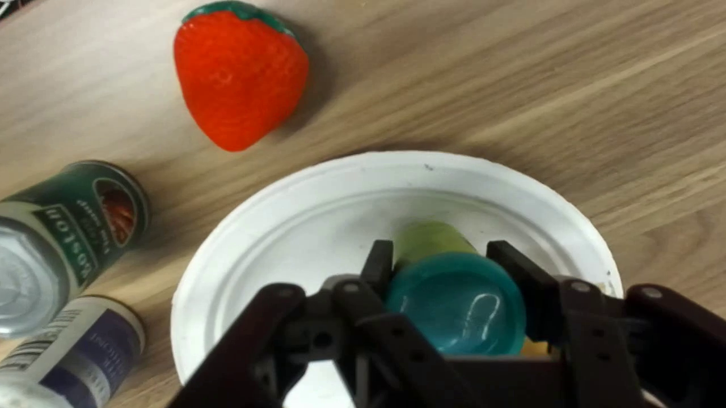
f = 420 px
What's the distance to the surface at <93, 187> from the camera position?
16.6cm.
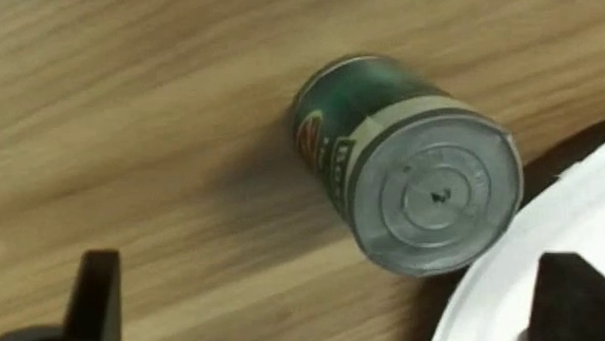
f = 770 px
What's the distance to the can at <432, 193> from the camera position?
20.1cm.
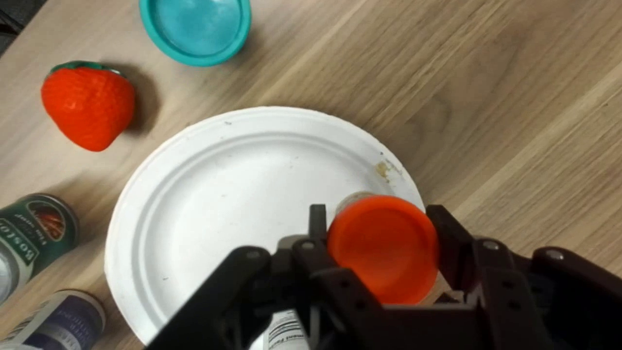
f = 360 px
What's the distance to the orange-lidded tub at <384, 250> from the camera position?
15.2cm.
